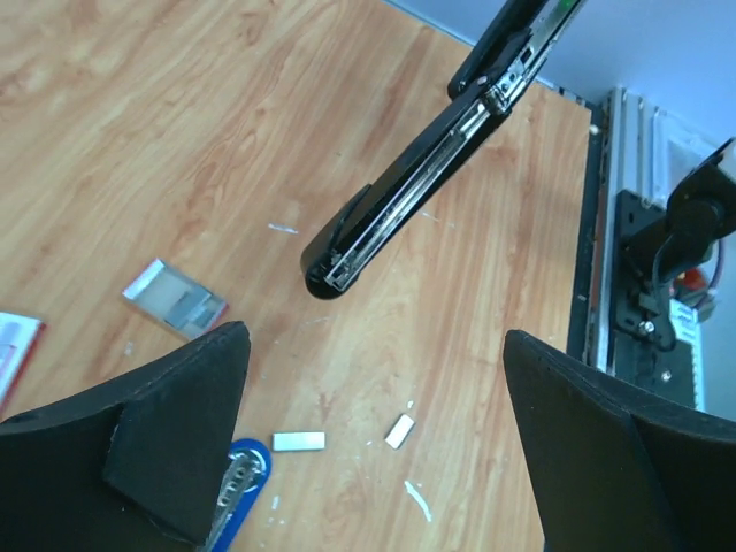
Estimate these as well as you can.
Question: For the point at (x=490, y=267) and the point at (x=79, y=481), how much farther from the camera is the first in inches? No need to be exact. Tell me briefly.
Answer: It's 15 inches deeper.

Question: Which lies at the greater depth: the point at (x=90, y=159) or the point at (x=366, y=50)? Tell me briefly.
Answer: I think the point at (x=366, y=50).

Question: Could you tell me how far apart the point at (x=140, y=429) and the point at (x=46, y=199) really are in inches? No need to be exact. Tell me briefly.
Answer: About 14 inches, straight-line.

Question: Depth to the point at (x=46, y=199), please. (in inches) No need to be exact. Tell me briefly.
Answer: I'd say 14 inches.

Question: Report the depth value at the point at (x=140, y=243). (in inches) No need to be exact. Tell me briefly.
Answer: Approximately 14 inches.

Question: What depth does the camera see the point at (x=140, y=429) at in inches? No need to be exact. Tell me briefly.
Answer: Roughly 3 inches from the viewpoint.

